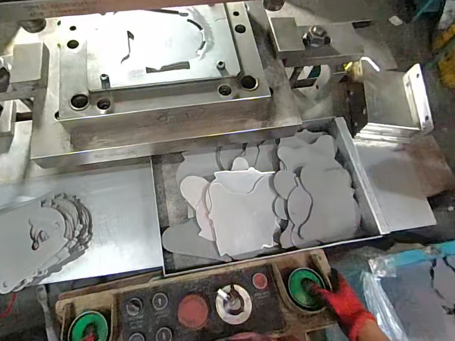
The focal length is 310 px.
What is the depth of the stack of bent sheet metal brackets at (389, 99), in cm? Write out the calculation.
Edge pixels: (348, 100), (428, 100)
Physical size ≈ 17.5 cm
Apparent size = 428 − 348 = 80 px
Depth = focal length × physical size / apparent size = 310 × 17.5 / 80 = 67.8 cm
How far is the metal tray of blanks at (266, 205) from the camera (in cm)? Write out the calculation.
Edge pixels: (160, 228), (370, 184)
Physical size ≈ 40.1 cm
Apparent size = √((370 − 160)² + (228 − 184)²) = 215 px
Depth = focal length × physical size / apparent size = 310 × 40.1 / 215 = 57.8 cm
